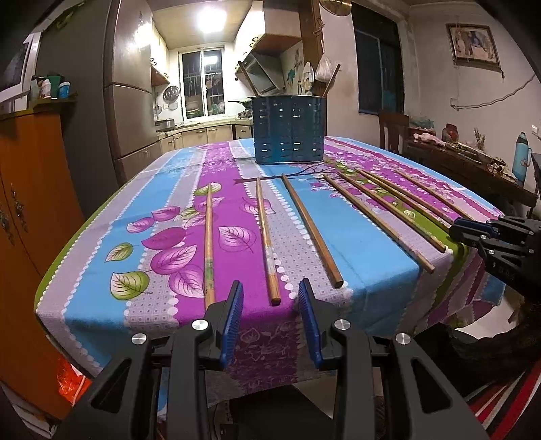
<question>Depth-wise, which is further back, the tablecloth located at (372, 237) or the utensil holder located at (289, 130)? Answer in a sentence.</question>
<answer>The utensil holder sits farther back.</answer>
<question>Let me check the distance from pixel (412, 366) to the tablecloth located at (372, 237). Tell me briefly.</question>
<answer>About 14.9 cm, straight-line.</answer>
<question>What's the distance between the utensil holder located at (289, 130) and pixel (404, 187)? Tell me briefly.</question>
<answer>About 23.9 cm, straight-line.</answer>
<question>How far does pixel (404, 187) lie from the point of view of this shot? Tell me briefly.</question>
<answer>About 29.6 cm from the camera.</answer>
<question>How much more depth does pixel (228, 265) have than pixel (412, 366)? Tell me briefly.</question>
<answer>11.2 cm more distance.</answer>
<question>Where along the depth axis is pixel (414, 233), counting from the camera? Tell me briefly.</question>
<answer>Approximately 18.2 cm.</answer>
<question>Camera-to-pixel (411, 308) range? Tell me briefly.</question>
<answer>Estimated at 16.0 cm.</answer>
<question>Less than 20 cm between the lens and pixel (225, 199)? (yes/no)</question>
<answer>No</answer>
